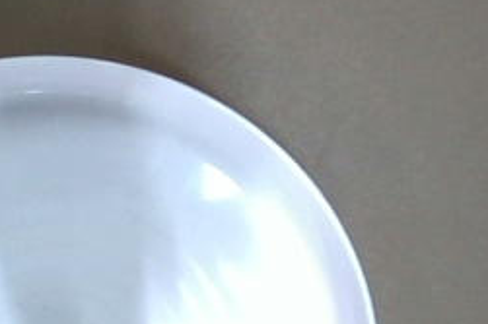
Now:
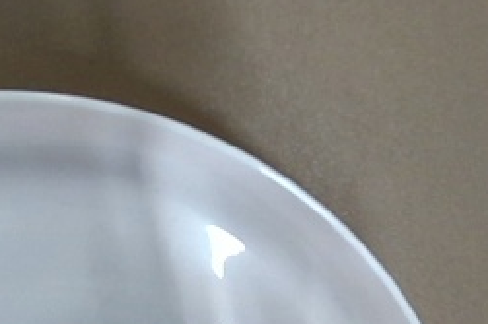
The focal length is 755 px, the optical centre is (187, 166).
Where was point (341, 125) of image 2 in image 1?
[315, 109]
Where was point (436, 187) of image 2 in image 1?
[381, 161]
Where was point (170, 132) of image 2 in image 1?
[192, 100]
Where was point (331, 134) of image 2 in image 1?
[308, 115]
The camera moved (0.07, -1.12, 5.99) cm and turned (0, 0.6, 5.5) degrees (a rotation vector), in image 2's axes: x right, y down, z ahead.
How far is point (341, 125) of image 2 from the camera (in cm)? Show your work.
Same point in image 1: (315, 109)
Lens distortion: small
Without the rotation = (315, 109) rotated by (0, -0.6, -5.5) degrees = (301, 97)
Disparity in x = 301 - 341 = -40 px
Pixels from centre = 301 - 187 = 114 px
Depth = (focal length * move right - pixels from centre * move ahead) / disparity = (755 * 0.07 - 114 * 5.99) / (-40) = (52.85 - 682.86) / (-40) = -630.01 / (-40) = 15.8 cm
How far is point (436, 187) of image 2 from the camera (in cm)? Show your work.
Same point in image 1: (381, 161)
Lens distortion: small
Without the rotation = (381, 161) rotated by (0, -0.6, -5.5) degrees = (371, 143)
Disparity in x = 371 - 436 = -65 px
Pixels from centre = 371 - 187 = 184 px
Depth = (focal length * move right - pixels from centre * move ahead) / disparity = (755 * 0.07 - 184 * 5.99) / (-65) = (52.85 - 1102.16) / (-65) = -1049.31 / (-65) = 16.1 cm
